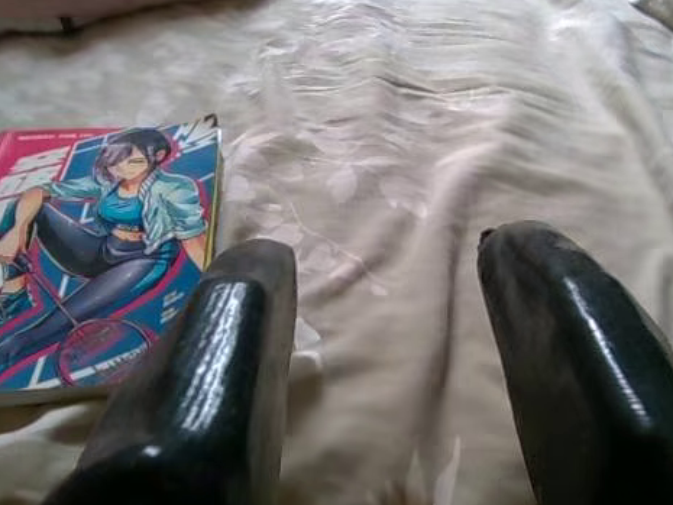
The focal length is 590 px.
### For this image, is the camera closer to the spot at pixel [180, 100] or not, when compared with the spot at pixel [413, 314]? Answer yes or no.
No.

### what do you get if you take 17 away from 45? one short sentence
taking 17 away from 45 leaves 28.

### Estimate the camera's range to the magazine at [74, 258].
10.9 inches.

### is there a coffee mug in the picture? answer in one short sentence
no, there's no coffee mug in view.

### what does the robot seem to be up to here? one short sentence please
it seems to be moving its open gripper over a bed or cloth near a comic book, maybe to pick the book up.

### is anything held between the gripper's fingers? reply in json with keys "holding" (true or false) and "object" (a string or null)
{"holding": false, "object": null}

